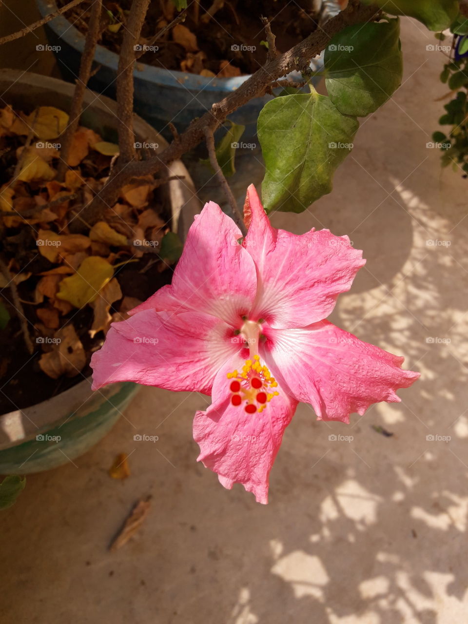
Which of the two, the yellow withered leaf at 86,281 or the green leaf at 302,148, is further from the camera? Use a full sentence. Measured from the camera, the farther of the yellow withered leaf at 86,281 and the green leaf at 302,148 is the yellow withered leaf.
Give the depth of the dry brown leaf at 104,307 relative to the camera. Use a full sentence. The camera is separated from the dry brown leaf at 104,307 by 17.5 inches.
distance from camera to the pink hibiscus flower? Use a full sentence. Seen from the camera, the pink hibiscus flower lies at a depth of 12.8 inches.
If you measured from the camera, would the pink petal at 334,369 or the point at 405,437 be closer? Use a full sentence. In the depth comparison of the pink petal at 334,369 and the point at 405,437, the closer one is the pink petal at 334,369.
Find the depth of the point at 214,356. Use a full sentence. The point at 214,356 lies at roughly 12.7 inches from the camera.
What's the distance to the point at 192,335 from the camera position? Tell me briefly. The point at 192,335 sits 12.4 inches from the camera.
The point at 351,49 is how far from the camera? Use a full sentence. Measured from the camera, the point at 351,49 is 12.2 inches away.
